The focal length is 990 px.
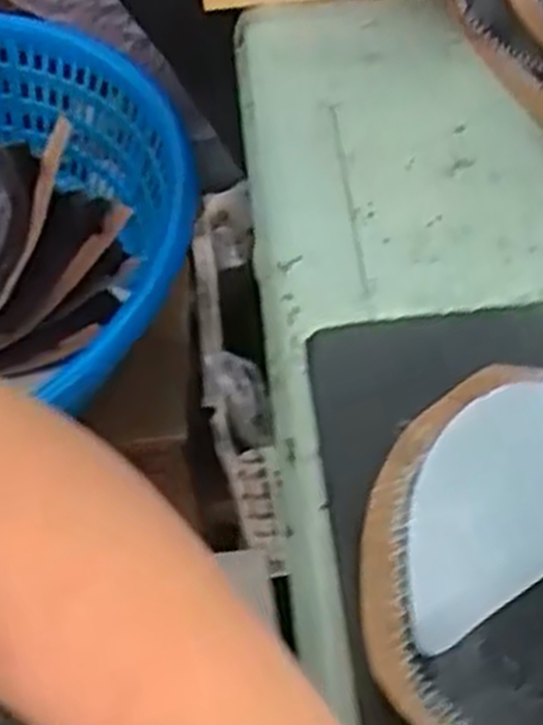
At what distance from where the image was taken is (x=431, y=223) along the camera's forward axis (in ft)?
1.802

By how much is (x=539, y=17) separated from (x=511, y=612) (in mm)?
421

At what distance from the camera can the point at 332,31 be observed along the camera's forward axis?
2.175 ft

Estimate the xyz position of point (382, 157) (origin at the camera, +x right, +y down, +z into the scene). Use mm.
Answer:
(67, -122, 581)

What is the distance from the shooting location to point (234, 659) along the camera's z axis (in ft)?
0.866

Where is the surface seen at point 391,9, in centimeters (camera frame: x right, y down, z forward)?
(8.4, -24.8, 68.1)

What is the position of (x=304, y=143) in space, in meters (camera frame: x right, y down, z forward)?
(0.021, -0.133, 0.598)

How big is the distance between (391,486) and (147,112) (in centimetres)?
62.5

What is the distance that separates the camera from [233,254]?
95.7 centimetres

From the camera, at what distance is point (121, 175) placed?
3.176 feet

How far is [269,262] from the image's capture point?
544mm

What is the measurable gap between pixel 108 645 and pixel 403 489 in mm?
173

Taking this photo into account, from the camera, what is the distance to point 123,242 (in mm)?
780

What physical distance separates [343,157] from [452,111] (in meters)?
0.079

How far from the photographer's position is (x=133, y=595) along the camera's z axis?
0.261 m

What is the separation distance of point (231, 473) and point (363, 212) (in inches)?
13.23

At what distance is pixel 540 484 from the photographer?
0.399m
